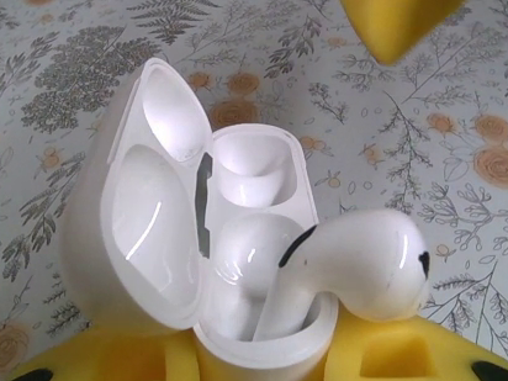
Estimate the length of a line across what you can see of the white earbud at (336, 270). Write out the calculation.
True size ≈ 2.5 cm
Edge pixels: (274, 281), (428, 256)
Size in pixels = √((428 - 274)² + (281 - 256)²) = 156 px
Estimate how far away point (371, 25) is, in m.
0.106
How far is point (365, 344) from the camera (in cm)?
7.3
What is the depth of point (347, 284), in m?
0.072
